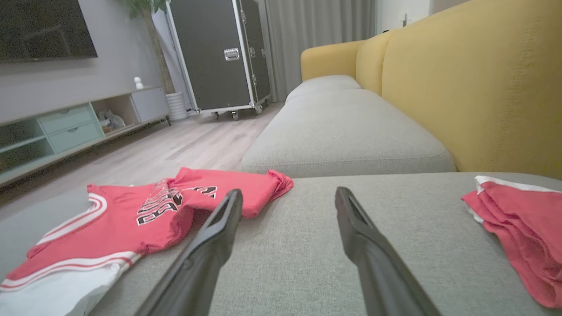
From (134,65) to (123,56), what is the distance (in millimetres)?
151

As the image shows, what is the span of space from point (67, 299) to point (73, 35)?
9.415ft

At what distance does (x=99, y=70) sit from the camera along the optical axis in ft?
8.016

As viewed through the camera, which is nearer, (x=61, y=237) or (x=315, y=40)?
(x=61, y=237)

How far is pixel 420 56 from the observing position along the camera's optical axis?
82.4 centimetres

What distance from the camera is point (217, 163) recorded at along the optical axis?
1.559 meters

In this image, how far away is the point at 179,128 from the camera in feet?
9.033

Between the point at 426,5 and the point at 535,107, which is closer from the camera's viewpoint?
the point at 535,107

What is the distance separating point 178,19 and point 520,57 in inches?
108.76

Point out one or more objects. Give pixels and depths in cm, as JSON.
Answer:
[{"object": "yellow backrest", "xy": [476, 84], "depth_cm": 50.1}]

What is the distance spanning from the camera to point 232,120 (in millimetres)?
2757

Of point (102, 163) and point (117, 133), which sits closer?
point (102, 163)

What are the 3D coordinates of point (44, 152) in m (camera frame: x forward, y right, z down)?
(1.708, -1.793, -0.045)

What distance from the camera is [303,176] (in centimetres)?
58.6

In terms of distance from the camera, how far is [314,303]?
0.610 ft

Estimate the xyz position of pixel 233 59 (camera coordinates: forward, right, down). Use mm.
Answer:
(2475, -497, -1019)

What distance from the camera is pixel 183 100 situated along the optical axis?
331.5 centimetres

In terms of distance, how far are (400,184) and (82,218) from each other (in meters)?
0.497
